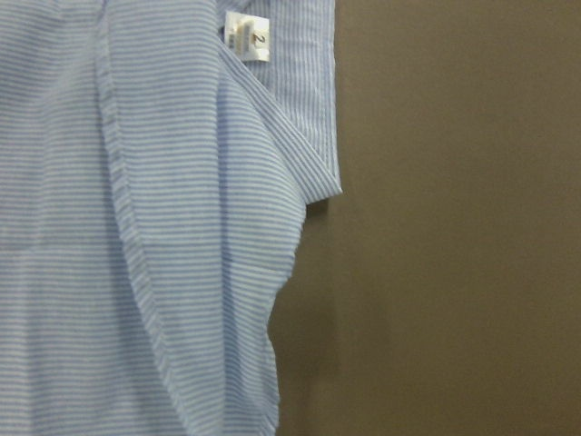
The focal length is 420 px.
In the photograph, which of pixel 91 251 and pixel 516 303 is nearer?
pixel 91 251

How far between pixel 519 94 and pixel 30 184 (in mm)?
273

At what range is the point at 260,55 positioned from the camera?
0.732ft

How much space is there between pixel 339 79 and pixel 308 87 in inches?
0.85

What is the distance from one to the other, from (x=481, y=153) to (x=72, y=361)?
0.24 m

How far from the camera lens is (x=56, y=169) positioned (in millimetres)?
181

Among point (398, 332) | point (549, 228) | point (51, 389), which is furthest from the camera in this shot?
point (549, 228)

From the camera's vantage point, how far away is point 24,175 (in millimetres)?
185

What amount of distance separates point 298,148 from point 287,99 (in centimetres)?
3.5

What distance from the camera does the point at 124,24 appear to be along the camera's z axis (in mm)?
178

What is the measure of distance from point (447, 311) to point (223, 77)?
6.48 inches

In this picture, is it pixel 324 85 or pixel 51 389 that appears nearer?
pixel 51 389

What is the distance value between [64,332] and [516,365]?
227 mm

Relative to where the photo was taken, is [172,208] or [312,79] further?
[312,79]

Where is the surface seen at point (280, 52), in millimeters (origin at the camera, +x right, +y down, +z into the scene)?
(-6, -88, 225)

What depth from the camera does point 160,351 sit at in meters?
0.17

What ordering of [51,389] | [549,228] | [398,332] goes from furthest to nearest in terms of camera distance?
1. [549,228]
2. [398,332]
3. [51,389]

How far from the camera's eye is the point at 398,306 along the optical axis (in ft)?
0.72

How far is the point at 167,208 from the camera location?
0.17 m

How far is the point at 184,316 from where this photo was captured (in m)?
0.17

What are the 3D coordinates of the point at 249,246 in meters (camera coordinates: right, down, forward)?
(-0.018, 0.013, 0.179)

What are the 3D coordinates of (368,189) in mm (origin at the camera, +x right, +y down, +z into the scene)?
(41, -15, 227)

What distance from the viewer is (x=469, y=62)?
25.4 centimetres
